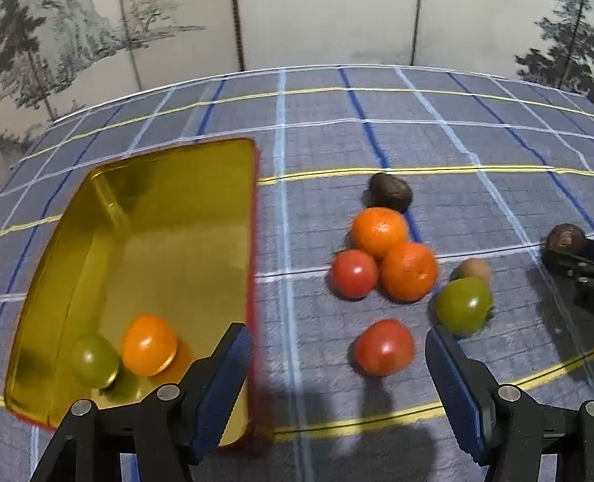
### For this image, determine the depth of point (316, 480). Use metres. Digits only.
0.135

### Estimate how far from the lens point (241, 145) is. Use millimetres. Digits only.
264

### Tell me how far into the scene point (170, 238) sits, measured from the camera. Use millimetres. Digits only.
261

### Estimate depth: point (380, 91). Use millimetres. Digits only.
432

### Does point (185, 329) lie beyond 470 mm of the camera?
no

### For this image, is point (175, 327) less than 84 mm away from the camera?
no

